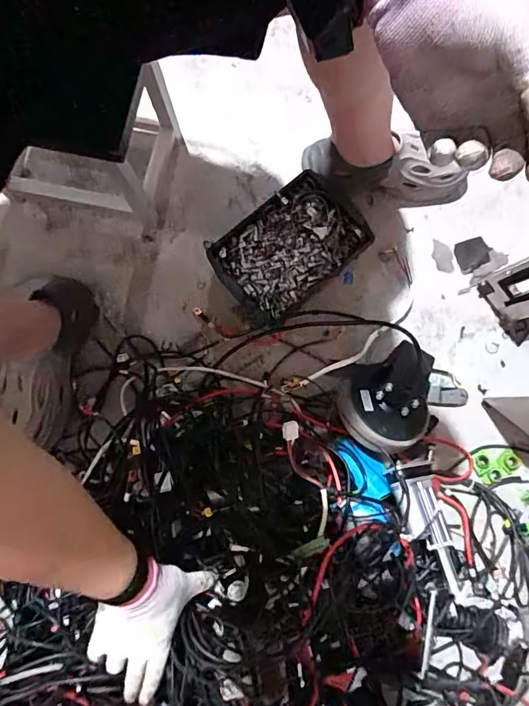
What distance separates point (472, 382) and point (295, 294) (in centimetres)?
33.9

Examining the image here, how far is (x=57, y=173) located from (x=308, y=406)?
25.03 inches

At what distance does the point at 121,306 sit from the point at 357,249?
426 millimetres

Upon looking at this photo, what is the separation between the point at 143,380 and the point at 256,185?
0.411 m

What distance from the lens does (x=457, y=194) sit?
839 mm

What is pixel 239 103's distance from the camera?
86.4cm

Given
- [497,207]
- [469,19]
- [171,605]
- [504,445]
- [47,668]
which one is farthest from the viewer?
[497,207]

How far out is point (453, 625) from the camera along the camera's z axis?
2.285 feet

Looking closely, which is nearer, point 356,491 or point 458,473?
point 356,491

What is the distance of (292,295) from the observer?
2.453 ft

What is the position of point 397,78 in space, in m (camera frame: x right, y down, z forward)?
(0.091, -0.188, 0.304)

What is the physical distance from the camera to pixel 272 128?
0.863 meters

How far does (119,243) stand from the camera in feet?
2.752

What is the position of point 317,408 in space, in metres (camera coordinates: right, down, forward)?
(0.086, 0.089, 0.746)

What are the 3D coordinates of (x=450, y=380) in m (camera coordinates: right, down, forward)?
(0.320, 0.046, 0.781)

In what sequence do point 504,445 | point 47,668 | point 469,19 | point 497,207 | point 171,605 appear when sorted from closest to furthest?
point 469,19 → point 171,605 → point 47,668 → point 504,445 → point 497,207

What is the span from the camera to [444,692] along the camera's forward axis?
71.0 cm

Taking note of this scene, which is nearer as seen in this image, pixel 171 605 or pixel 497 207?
pixel 171 605

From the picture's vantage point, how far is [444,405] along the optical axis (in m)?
0.778

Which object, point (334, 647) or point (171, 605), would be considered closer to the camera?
point (171, 605)

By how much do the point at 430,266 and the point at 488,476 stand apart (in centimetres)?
37.1

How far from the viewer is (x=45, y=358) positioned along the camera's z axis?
2.364 feet

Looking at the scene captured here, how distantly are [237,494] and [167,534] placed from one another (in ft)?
0.350
